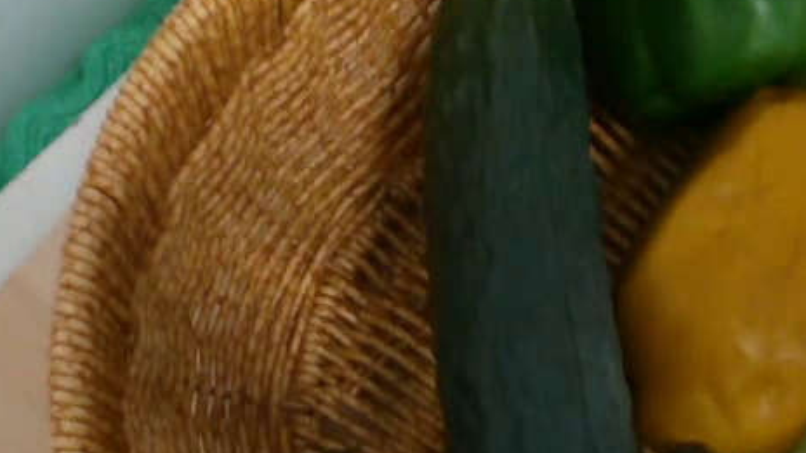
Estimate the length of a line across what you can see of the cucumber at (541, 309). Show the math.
Actual span ≈ 3.7 cm
Opposite edges: (434, 325), (611, 299)
Span in the image = √((611 - 434)² + (325 - 299)²) = 179 px
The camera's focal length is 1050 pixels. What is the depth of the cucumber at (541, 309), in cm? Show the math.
Depth = focal length × actual span / span in the image = 1050 × 3.7 / 179 = 21.7 cm
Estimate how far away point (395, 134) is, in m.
0.275
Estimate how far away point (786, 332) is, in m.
0.221
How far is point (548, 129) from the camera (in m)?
0.231
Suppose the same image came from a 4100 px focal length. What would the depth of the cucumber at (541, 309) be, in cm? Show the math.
Depth = focal length × actual span / span in the image = 4100 × 3.7 / 179 = 84.7 cm
